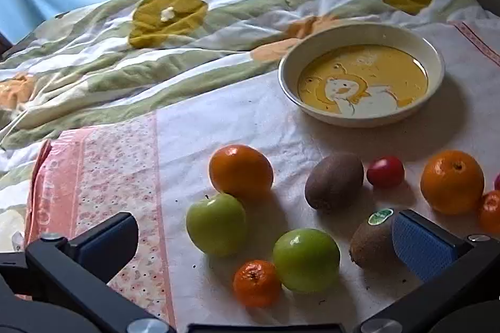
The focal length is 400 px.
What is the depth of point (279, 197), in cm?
38.6
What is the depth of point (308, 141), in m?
0.434
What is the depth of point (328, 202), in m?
0.337
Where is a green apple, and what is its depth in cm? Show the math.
Position in the image: (306, 260)
Edges: (272, 261), (339, 261)
Size in pixels = 339 - 272 = 67 px
Real size ≈ 5.1 cm
Depth = focal length × real size / size in pixels = 400 × 5.1 / 67 = 30.4 cm
